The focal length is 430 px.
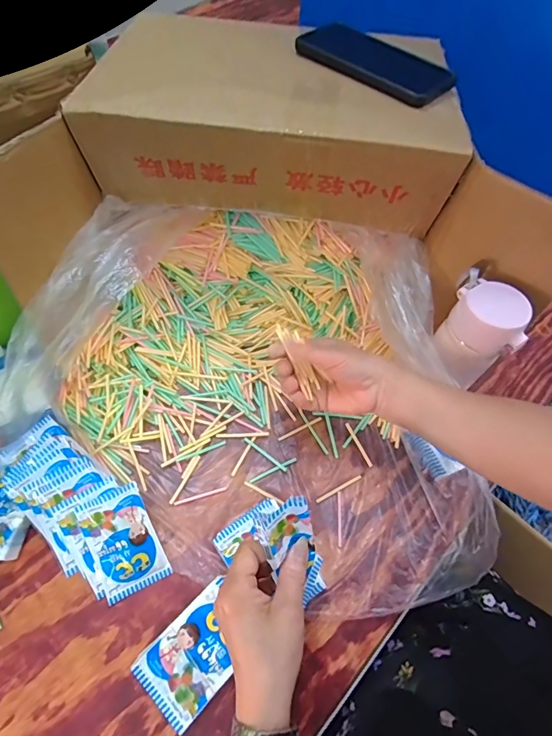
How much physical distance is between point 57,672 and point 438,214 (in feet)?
1.963

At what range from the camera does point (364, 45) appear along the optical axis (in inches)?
18.52

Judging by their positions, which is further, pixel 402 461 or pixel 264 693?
pixel 402 461

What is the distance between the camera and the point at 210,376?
561 millimetres

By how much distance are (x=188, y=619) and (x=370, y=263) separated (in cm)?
43.2

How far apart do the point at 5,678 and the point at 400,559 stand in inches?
15.70

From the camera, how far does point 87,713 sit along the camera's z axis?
39.0 cm

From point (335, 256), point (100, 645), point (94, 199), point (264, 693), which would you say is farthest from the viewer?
point (335, 256)

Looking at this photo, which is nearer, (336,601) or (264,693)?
(264,693)

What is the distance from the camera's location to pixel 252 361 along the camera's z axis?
575 millimetres

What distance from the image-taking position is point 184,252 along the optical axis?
1.867 feet

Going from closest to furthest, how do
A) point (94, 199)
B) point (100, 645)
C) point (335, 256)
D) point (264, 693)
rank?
point (264, 693)
point (100, 645)
point (94, 199)
point (335, 256)

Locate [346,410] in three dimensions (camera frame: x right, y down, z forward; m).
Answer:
(0.074, 0.044, 0.447)

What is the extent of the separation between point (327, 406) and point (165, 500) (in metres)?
0.211

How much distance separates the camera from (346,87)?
0.433 m

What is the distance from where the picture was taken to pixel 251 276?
57.8cm

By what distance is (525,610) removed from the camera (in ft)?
1.572

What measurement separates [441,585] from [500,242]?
366 millimetres

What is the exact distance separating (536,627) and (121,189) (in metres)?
0.670

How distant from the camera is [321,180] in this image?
452 mm

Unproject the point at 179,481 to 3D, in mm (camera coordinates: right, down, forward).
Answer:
(-113, 132, 499)

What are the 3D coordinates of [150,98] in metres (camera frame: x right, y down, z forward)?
(-0.119, -0.257, 0.408)

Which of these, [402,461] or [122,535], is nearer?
[122,535]
